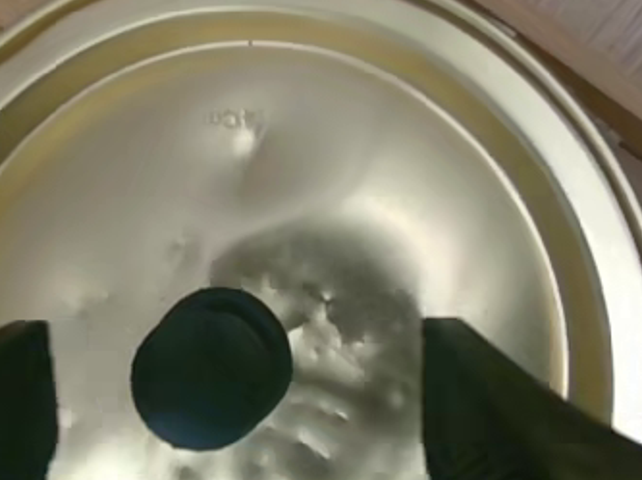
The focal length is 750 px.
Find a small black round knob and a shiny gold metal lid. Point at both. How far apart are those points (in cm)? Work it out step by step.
Small black round knob: pixel (211, 369), depth ≈ 12.2 cm
Shiny gold metal lid: pixel (267, 147), depth ≈ 15.7 cm
Offset in the image plane ≈ 3.8 cm
Depth offset = 15.7 − 12.2 = 3.5 cm
Straight-line distance = √(offset in the image plane² + depth offset²) = √(3.8² + 3.5²) = 5.2 cm
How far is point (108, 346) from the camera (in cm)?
15.2
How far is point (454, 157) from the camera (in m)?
0.153
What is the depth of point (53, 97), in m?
0.160
